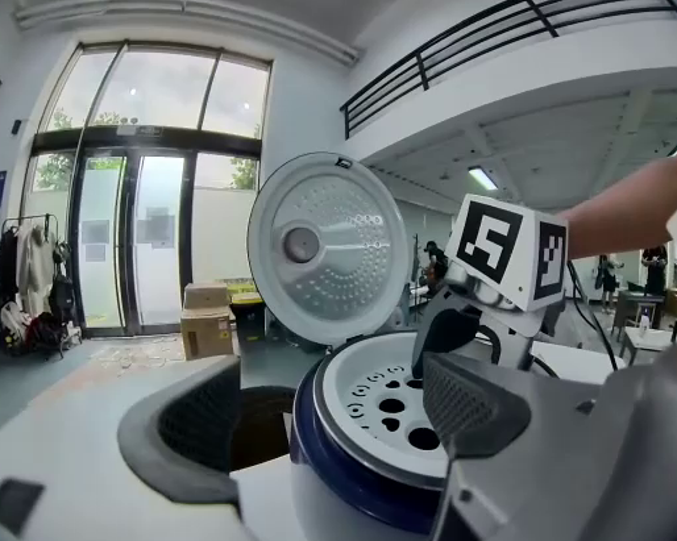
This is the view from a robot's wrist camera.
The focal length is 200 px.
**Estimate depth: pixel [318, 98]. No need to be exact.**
296 cm

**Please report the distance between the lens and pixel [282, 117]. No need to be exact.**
268 cm

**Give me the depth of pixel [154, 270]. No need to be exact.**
206 cm

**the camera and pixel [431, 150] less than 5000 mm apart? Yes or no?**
Yes

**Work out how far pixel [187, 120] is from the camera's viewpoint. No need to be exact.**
205 cm

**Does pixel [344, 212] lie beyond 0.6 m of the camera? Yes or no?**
No

